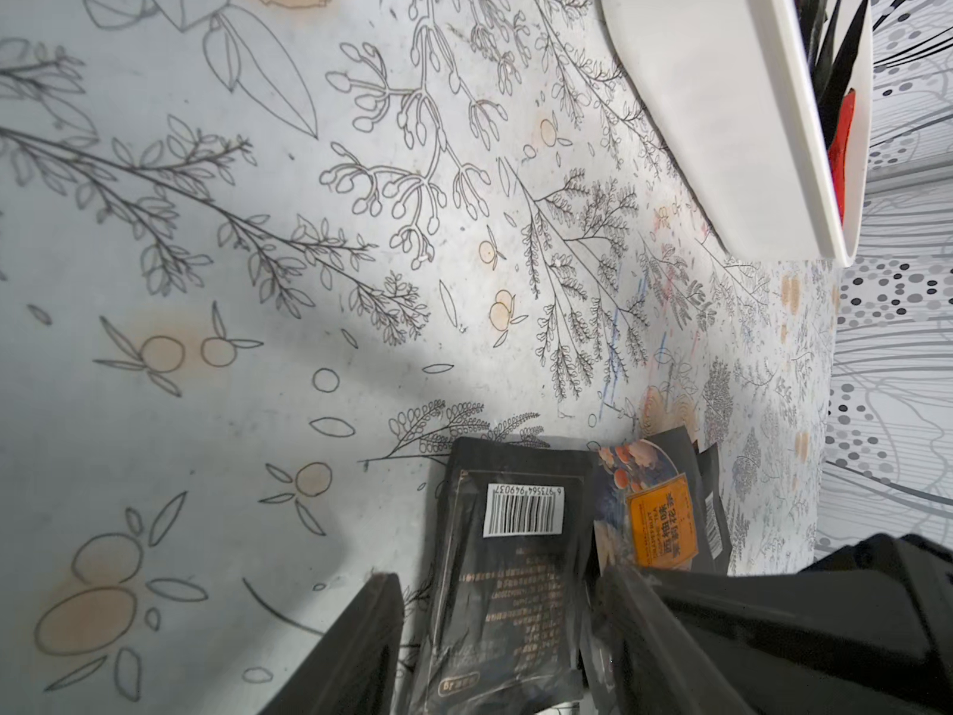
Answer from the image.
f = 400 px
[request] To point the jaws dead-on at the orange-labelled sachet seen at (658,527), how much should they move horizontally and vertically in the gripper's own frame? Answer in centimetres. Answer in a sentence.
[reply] The sideways and vertical offset from the gripper's axis to the orange-labelled sachet seen at (658,527) is 7.3 centimetres right and 5.7 centimetres down.
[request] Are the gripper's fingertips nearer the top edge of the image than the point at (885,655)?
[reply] Yes.
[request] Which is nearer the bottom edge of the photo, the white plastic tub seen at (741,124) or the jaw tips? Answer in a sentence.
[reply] The jaw tips are nearer the bottom of the photo than the white plastic tub seen at (741,124).
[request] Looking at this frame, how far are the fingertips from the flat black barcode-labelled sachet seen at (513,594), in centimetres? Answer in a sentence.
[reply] The flat black barcode-labelled sachet seen at (513,594) is located 4.8 centimetres from the end effector's fingertips.
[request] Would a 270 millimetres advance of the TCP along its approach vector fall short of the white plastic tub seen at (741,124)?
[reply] No
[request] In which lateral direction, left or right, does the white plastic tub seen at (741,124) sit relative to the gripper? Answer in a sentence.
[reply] The side of the gripper that the white plastic tub seen at (741,124) is on is the right.
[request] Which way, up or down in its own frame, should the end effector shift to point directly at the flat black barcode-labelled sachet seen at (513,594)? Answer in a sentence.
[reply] To aim directly at the flat black barcode-labelled sachet seen at (513,594), the end effector must shift, in its own frame, down.
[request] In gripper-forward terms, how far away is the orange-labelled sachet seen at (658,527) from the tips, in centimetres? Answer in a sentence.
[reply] Along where the gripper points, the separation between its tips and the orange-labelled sachet seen at (658,527) is 6.8 centimetres.
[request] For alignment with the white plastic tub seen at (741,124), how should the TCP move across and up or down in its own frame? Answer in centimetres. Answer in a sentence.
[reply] Aligning the claw with the white plastic tub seen at (741,124) in the gripper's own frame takes 10.8 centimetres right and 9.5 centimetres up.
